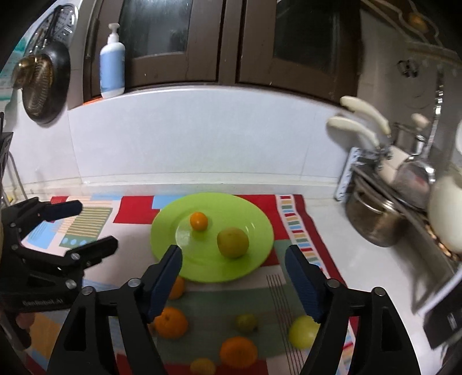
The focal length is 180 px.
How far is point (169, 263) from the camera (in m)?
0.086
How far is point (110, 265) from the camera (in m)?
0.233
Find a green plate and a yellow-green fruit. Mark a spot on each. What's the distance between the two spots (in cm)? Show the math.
Green plate: pixel (204, 264), depth ≈ 25.8 cm
Yellow-green fruit: pixel (231, 240), depth ≈ 25.7 cm
Difference in the image plane ≈ 5.9 cm
Depth difference = 25.8 − 25.7 = 0.1 cm
Straight-line distance = √(difference in the image plane² + depth difference²) = √(5.9² + 0.1²) = 5.9 cm
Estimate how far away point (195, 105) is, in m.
0.307
